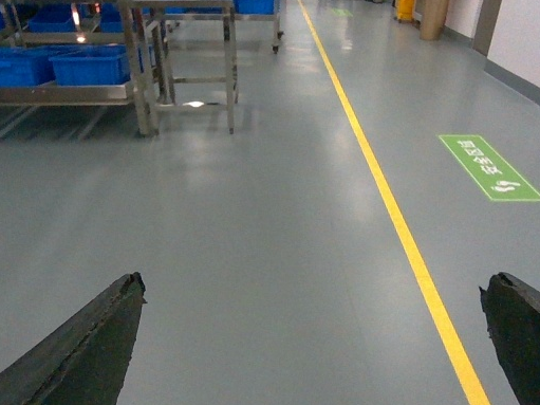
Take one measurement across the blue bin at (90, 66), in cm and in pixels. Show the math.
Physical size: about 38.5 cm
Edges: (54, 68), (128, 64)
Apparent size = sqrt((128 - 54)^2 + (68 - 64)^2) = 74 px
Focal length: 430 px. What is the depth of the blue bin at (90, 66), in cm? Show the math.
Depth = focal length * physical size / apparent size = 430 * 38.5 / 74 = 223.7 cm
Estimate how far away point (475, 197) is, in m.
2.030
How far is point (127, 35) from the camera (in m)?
2.291
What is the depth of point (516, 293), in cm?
9.1
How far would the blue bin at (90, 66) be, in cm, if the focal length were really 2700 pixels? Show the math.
Depth = focal length * physical size / apparent size = 2700 * 38.5 / 74 = 1404.7 cm
